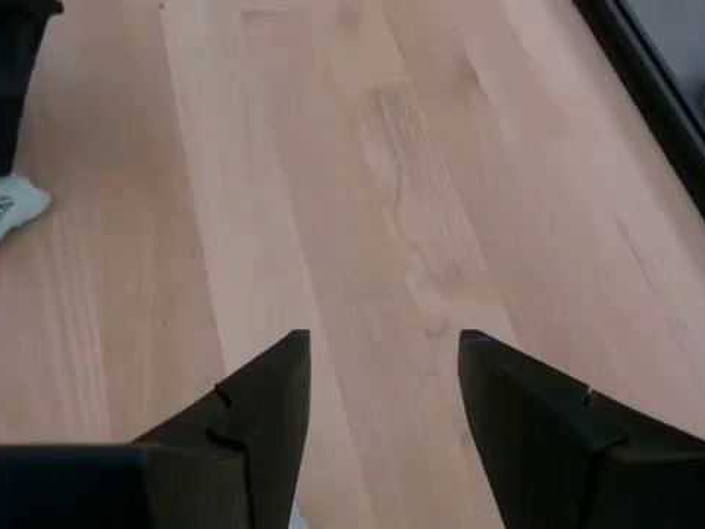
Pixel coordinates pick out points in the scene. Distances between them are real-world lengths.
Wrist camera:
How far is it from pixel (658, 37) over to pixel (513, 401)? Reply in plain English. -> From pixel (658, 37) to pixel (513, 401) it is 2382mm.
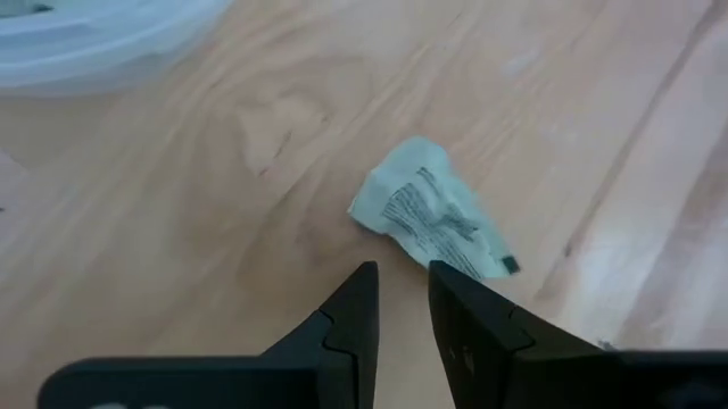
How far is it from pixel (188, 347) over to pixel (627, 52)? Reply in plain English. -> From pixel (188, 347) to pixel (627, 52) it is 212mm.
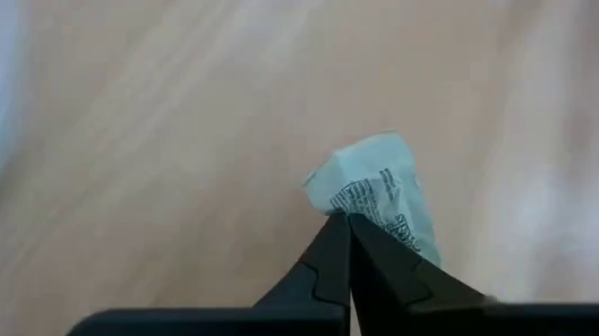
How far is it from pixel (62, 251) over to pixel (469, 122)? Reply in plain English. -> From pixel (62, 251) to pixel (469, 122) it is 169mm.
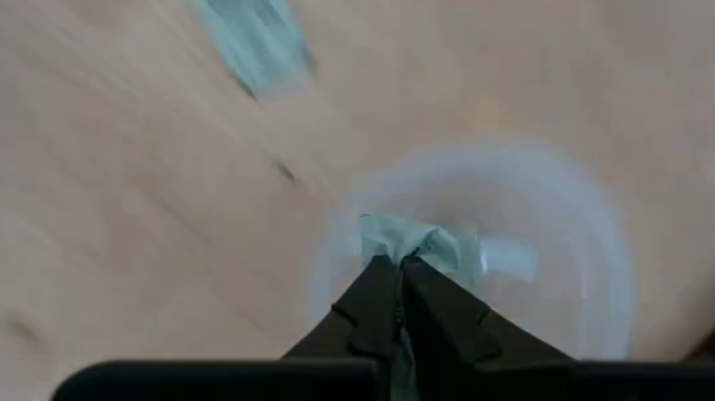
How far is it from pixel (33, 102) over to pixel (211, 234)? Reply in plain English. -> From pixel (33, 102) to pixel (211, 234) it is 92mm.
